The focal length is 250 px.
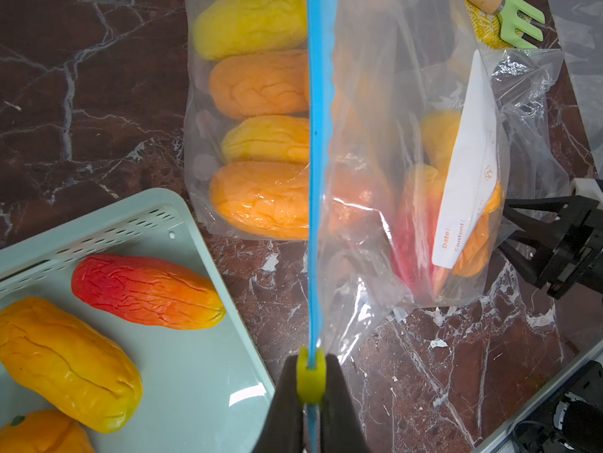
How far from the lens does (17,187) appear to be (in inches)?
9.01

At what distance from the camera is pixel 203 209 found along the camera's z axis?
0.22m

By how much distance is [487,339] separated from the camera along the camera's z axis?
13.59 inches

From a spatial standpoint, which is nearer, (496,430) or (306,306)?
(306,306)

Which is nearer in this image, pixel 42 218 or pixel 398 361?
pixel 42 218

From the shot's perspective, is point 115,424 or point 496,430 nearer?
point 115,424

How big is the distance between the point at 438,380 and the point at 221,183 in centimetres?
34.9

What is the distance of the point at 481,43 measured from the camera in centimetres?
34.1

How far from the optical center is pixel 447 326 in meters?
0.33

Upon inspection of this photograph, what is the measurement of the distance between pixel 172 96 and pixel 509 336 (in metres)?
0.52

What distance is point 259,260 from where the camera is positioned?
10.78 inches

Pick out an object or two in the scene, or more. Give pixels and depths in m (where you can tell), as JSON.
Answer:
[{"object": "mint-green basket", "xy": [70, 235], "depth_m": 0.168}, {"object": "clear zip-top bag", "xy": [383, 164]}, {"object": "yellow-green slider", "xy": [311, 379], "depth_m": 0.078}]

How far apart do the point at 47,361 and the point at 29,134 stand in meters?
0.18

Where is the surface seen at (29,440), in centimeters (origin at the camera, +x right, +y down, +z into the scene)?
(-19.3, 14.2, 19.0)

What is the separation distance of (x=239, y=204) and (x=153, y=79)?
0.525ft

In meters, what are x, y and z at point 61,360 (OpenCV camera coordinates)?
(-0.176, 0.092, 0.195)

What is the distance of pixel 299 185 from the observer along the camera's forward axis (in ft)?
0.72

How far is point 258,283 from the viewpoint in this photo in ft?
0.90
